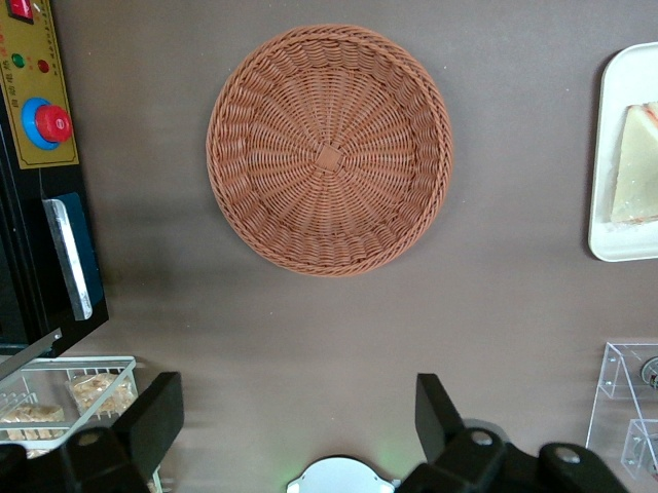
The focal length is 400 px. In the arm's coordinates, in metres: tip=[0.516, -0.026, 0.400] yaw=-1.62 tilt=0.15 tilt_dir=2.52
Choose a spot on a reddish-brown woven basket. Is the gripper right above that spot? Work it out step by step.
Reddish-brown woven basket: pixel (330, 141)
Going straight down, the gripper lands at: (344, 208)
Error right in the image ≈ -0.017 m
Error up in the image ≈ 0.086 m
Image right, in the arm's axes = (cos(yaw), sin(yaw)) = (cos(-1.62), sin(-1.62)) = (-0.049, -0.999)
Image up, in the arm's axes = (-sin(yaw), cos(yaw)) = (0.999, -0.049)
Move = error right × image right + error up × image up = -0.017 × (-0.049, -0.999) + 0.086 × (0.999, -0.049) = (0.087, 0.013) m
Goal = tip + move = (0.516, -0.026) + (0.087, 0.013) = (0.603, -0.013) m
Distance to move = √(0.087² + 0.013²) = 0.088 m
Lined up (within 0.02 m)? 0.088 ≥ 0.02, so no
